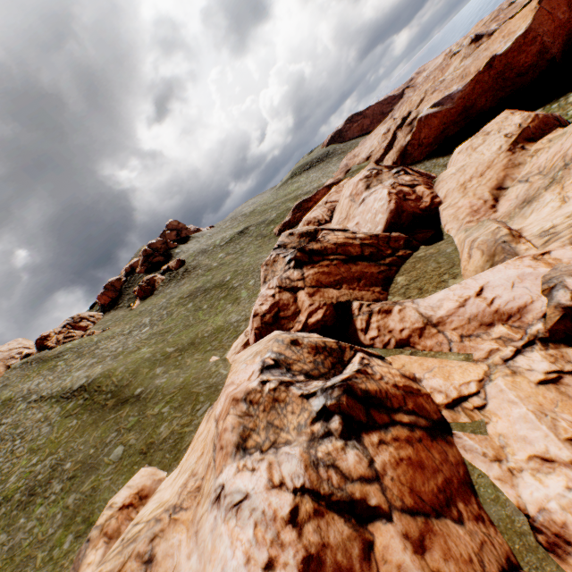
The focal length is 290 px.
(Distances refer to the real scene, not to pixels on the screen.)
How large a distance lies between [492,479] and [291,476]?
310 inches

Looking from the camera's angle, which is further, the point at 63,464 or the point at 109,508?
the point at 63,464

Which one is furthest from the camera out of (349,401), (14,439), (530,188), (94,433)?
(14,439)

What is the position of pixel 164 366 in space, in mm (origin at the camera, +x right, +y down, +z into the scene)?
(-13027, 8701, 30766)

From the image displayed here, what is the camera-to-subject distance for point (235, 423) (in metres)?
12.3

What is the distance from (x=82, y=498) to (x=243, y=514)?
65.6 ft

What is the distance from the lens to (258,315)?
22.8 meters

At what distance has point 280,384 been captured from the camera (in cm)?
1269

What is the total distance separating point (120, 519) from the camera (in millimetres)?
15945

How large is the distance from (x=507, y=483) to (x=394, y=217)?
22274mm

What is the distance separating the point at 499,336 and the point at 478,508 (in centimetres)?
799

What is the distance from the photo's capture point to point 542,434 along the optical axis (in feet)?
34.0

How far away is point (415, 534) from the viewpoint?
27.3ft

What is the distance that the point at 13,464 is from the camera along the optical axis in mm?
27438

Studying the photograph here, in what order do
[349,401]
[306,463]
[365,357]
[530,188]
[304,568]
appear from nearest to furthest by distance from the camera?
[304,568] < [306,463] < [349,401] < [365,357] < [530,188]

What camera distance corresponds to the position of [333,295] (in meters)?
22.3

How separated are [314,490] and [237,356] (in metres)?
10.6

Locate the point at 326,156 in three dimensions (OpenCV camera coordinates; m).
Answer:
(11.27, -35.79, 79.25)

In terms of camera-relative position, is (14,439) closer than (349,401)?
No

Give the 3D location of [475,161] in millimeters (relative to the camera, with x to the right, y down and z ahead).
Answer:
(18919, -12479, 28625)

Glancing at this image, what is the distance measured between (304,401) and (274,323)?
11.0 metres

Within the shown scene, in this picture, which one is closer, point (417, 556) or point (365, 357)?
point (417, 556)

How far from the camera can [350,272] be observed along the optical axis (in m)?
24.1
